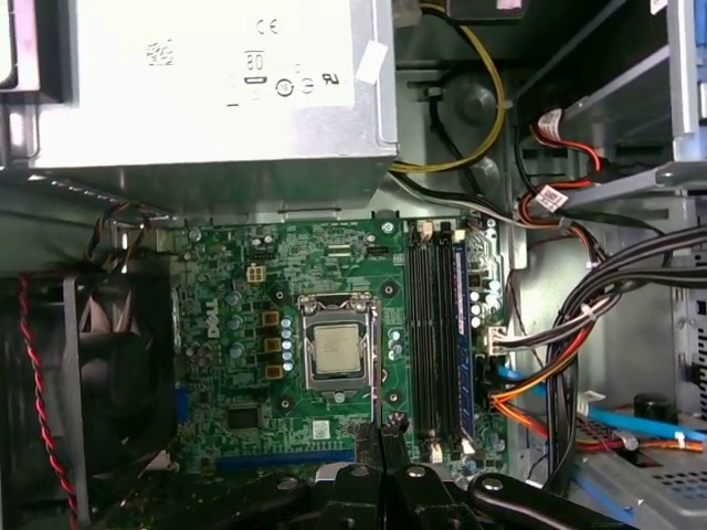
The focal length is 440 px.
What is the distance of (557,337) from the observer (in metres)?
0.258

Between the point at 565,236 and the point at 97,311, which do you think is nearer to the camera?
the point at 97,311

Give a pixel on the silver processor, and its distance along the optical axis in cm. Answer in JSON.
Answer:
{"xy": [337, 353], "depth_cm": 29.7}

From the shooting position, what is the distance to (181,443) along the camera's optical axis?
11.73 inches

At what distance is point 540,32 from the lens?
0.262 meters

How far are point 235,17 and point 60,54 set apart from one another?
0.064m

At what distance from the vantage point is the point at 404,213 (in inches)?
12.29

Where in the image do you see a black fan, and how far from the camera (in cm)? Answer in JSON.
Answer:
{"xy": [101, 375], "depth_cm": 17.9}

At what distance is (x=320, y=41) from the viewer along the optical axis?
0.159 metres

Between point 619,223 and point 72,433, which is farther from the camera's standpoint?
point 619,223

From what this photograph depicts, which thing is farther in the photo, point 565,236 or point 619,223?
point 565,236

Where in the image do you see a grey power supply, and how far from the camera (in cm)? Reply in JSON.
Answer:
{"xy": [209, 67], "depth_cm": 15.7}

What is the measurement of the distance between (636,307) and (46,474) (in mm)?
376

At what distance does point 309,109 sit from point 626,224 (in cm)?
19.3

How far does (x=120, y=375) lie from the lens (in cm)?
19.0

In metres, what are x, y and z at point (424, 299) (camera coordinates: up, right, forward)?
(-0.020, 0.049, 0.300)

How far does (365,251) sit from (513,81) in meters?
0.161

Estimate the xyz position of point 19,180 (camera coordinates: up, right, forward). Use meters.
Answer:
(0.034, -0.128, 0.165)

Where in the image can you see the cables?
[544, 337]

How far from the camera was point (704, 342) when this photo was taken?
320 millimetres

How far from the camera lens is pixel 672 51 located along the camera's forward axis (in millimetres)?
167
